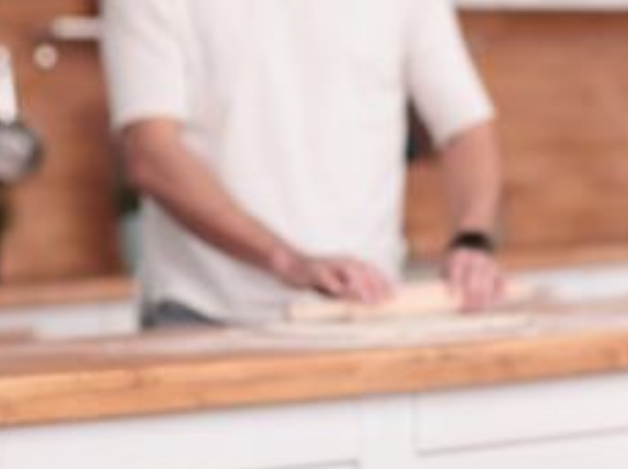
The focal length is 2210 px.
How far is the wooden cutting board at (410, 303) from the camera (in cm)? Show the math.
Endpoints: (287, 310), (533, 287)
Real size ≈ 33.1 cm
Size in pixels = sqrt((533 - 287)^2 + (310 - 287)^2) = 247 px
Depth = focal length * real size / size in pixels = 2210 * 33.1 / 247 = 296.2 cm
